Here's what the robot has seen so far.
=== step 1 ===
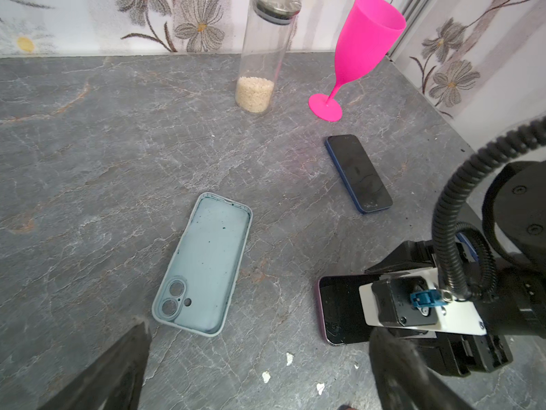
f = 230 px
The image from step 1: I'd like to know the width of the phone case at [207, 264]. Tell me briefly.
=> Maybe 7.9 cm.
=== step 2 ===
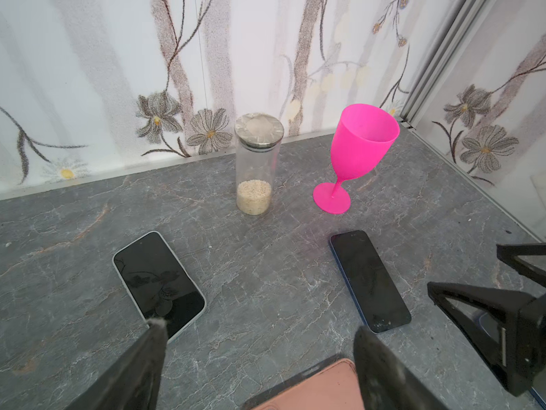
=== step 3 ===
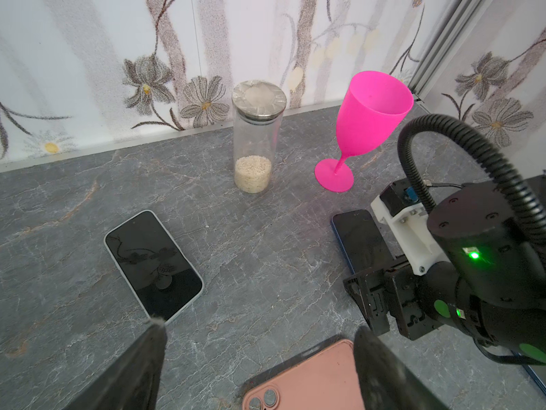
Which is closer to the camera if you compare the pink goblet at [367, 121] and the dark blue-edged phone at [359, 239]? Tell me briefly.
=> The pink goblet is closer.
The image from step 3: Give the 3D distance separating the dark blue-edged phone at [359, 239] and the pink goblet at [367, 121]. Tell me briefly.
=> 16.6 cm or so.
